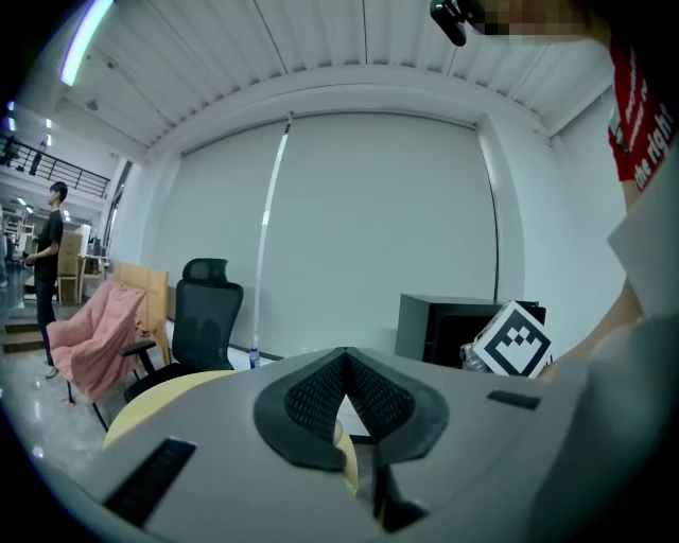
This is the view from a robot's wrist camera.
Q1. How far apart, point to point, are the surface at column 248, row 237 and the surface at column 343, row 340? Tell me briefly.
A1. ~101.7 centimetres

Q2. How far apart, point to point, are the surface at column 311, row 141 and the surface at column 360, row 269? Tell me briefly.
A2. ~112.8 centimetres

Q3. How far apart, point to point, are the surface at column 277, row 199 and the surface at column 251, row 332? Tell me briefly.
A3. ~101.4 centimetres

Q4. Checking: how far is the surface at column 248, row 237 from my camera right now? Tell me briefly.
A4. Depth: 111.1 centimetres.

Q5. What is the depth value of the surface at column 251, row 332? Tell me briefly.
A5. Approximately 106.3 centimetres.

